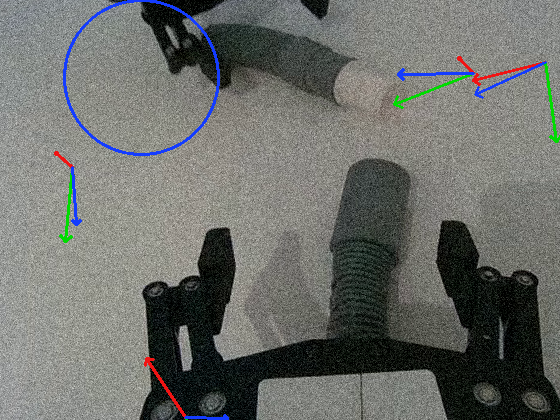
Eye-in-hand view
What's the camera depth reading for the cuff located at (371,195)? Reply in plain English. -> Looking through the camera, the cuff located at (371,195) is about 0.178 meters away.
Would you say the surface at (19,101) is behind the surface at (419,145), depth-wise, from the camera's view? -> Yep
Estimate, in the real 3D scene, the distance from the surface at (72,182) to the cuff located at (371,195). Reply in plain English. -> Taking depth into account, the surface at (72,182) and the cuff located at (371,195) are 0.199 meters apart.
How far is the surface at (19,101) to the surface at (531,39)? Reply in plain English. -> Measured point to point, the surface at (19,101) and the surface at (531,39) are 0.357 meters apart.
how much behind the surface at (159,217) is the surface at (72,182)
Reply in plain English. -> Compared with the surface at (159,217), the surface at (72,182) is farther from the lens by 0.042 meters.
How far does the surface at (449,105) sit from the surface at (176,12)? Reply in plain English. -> Between the surface at (176,12) and the surface at (449,105), the distance is 0.161 meters.
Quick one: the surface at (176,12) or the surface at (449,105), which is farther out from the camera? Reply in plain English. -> Out of the surface at (449,105) and the surface at (176,12), the one further from the camera is the surface at (176,12).
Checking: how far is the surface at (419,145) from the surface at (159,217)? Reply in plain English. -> The direct distance between the surface at (419,145) and the surface at (159,217) works out to 0.138 meters.
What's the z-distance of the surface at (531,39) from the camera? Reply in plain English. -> From the lens, the surface at (531,39) is about 0.225 meters away.
